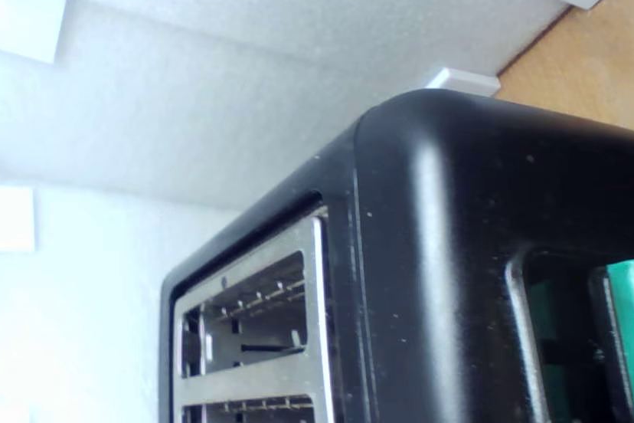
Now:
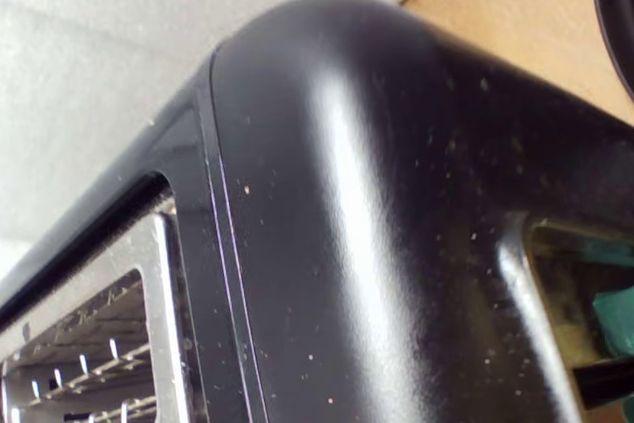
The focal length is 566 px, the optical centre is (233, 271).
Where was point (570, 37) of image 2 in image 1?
out of view
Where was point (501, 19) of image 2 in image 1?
out of view
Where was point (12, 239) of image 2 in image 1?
[205, 205]
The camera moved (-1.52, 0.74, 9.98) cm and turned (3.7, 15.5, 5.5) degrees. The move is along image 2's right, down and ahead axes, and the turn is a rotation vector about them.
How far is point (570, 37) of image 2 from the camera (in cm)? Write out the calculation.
Match in image 1: out of view, so can't triangulate
Depth by eye ≈ 35.0 cm
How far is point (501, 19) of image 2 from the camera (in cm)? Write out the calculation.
Match in image 1: out of view, so can't triangulate
Depth by eye ≈ 38.6 cm
